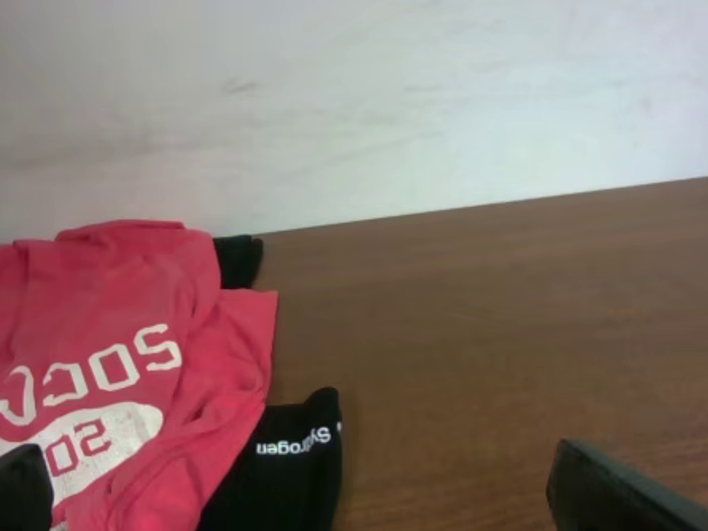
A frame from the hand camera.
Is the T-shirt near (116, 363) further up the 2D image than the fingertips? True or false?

True.

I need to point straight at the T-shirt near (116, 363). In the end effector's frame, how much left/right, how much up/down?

It's 13.7 cm to the left and 14.4 cm down.

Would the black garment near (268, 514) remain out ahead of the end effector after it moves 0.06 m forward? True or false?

True.

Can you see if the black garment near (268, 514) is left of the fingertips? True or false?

True.

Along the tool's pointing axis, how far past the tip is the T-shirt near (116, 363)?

Estimated 24.3 cm.

